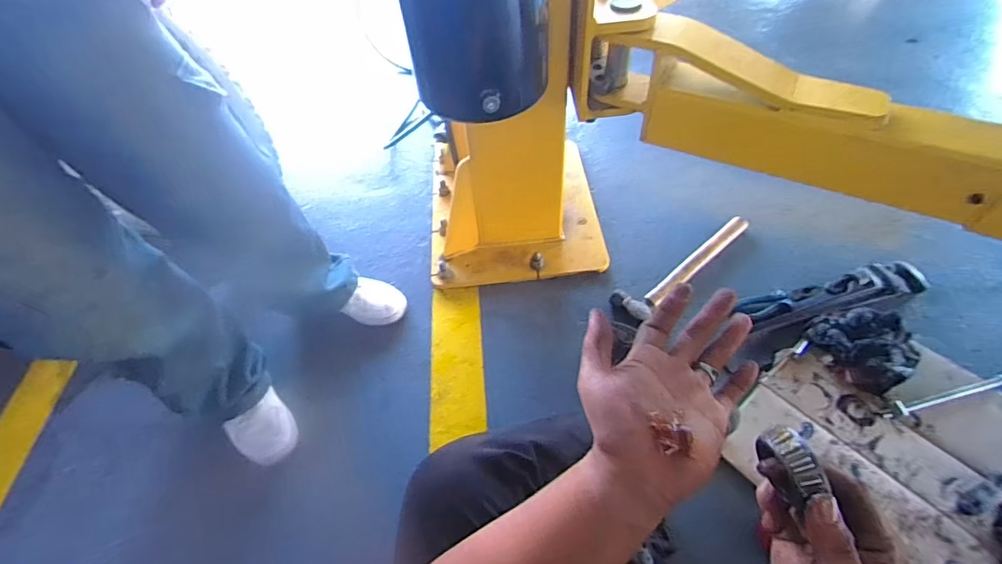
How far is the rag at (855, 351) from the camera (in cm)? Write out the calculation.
Opposite edges: (831, 313), (905, 382)
Actual span: about 18.7 cm
Apparent span = sqrt((905 - 831)^2 + (382 - 313)^2) = 101 px
Focal length: about 470 px
Distance = focal length * actual span / apparent span = 470 * 18.7 / 101 = 87.0 cm
